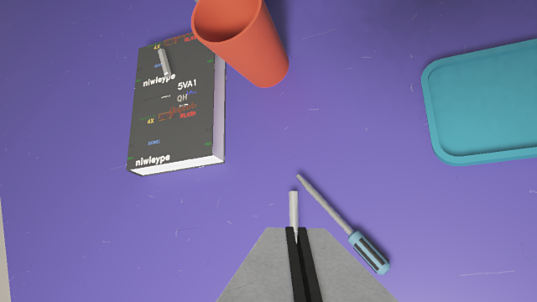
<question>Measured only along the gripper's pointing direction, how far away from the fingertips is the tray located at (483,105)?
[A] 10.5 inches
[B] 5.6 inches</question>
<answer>[A] 10.5 inches</answer>
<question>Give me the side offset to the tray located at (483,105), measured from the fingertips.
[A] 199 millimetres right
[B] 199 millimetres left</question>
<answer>[A] 199 millimetres right</answer>
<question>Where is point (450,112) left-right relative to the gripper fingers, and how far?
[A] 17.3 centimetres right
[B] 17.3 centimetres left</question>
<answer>[A] 17.3 centimetres right</answer>
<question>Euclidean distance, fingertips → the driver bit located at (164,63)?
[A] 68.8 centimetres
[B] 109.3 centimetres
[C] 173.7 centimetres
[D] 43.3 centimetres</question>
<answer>[D] 43.3 centimetres</answer>
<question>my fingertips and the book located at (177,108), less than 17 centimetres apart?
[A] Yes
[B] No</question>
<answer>[B] No</answer>
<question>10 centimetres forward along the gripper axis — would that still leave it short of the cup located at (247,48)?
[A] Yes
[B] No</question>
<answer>[A] Yes</answer>
